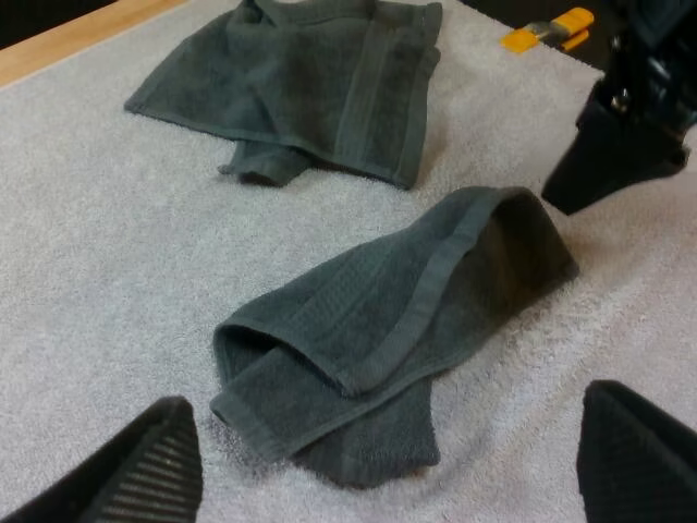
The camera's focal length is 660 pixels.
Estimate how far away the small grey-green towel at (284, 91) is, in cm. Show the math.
Actual span ≈ 24.7 cm
Opposite edges: (140, 87), (426, 95)
Span in pixels = √((426 − 140)² + (95 − 87)²) = 286 px
Distance = focal length × actual span ÷ span in pixels = 660 × 24.7 ÷ 286 = 57.0 cm
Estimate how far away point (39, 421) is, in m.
0.384
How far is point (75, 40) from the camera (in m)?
0.627
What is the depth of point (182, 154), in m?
0.537
